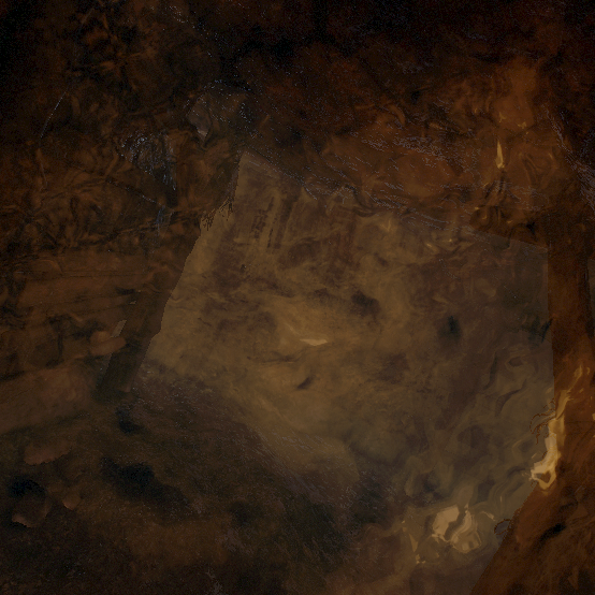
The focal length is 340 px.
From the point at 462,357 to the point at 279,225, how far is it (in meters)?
4.40

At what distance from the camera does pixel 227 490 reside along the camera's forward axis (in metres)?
4.54

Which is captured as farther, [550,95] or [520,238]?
[520,238]

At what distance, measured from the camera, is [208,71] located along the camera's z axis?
3.42 meters

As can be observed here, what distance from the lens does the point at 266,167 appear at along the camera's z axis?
642cm

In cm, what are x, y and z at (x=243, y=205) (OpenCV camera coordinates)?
(-113, -189, 699)

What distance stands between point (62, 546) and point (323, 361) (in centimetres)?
503

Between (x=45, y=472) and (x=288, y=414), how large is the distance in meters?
4.35

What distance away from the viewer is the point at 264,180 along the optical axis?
22.5ft

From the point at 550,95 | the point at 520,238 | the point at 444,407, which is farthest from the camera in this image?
the point at 444,407

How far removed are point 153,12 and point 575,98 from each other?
314 cm

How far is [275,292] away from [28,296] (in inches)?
174

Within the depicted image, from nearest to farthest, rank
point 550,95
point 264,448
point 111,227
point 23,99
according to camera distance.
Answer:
1. point 23,99
2. point 550,95
3. point 111,227
4. point 264,448

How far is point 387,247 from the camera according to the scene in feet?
22.0

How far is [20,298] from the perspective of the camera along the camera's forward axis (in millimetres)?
2780

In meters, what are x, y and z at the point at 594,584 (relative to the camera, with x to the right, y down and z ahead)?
(1.65, 1.60, 2.01)

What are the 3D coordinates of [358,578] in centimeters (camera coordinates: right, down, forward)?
(74, 349, 434)

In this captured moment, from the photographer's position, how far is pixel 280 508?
4529mm

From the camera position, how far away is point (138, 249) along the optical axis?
15.8 feet

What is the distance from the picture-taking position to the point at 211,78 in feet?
11.6

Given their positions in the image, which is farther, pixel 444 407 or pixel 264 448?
pixel 444 407

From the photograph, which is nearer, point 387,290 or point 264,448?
point 264,448

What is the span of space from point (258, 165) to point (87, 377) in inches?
182
